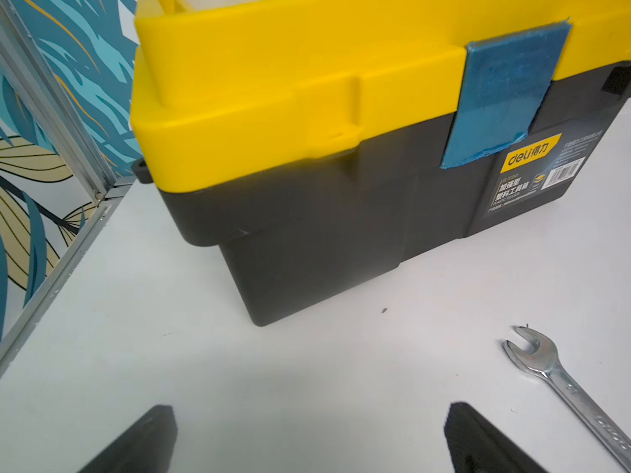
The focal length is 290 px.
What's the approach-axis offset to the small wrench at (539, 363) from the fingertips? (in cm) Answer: Roughly 7.0 centimetres
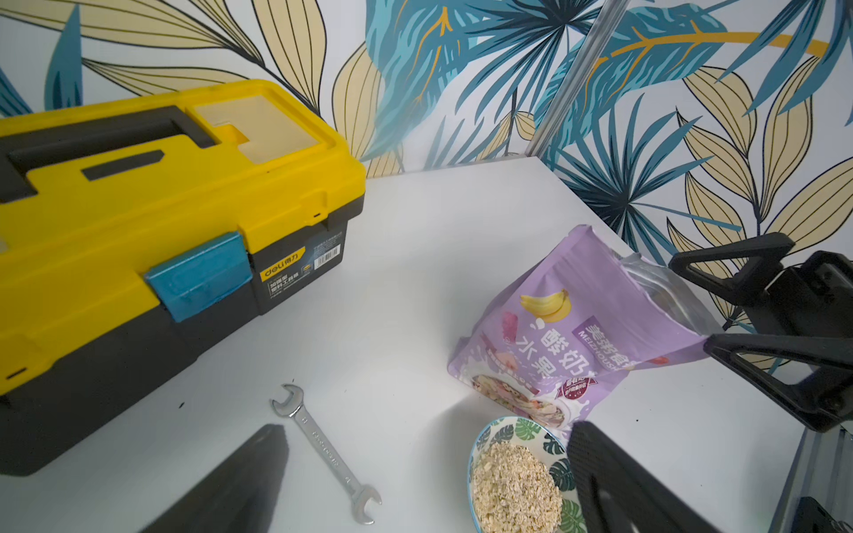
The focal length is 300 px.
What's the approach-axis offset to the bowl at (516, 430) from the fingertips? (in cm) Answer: Roughly 15.0 centimetres
